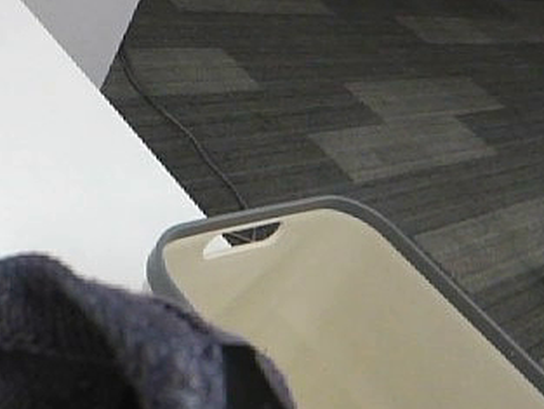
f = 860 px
the spot at pixel (x=101, y=54) camera range - 157cm
depth at the spot at pixel (x=230, y=399) - 10cm
camera-to-spot at pixel (x=235, y=185) distance - 256cm
nearest to cam (the spot at pixel (x=423, y=44)|the spot at pixel (x=364, y=312)) - The spot at pixel (x=364, y=312)
nearer item, the spot at pixel (x=228, y=119) vs the spot at pixel (x=37, y=213) - The spot at pixel (x=37, y=213)
the spot at pixel (x=230, y=399) distance from the spot at pixel (x=37, y=213) - 79cm
est. distance the spot at pixel (x=423, y=44) to the spot at pixel (x=235, y=185) - 207cm
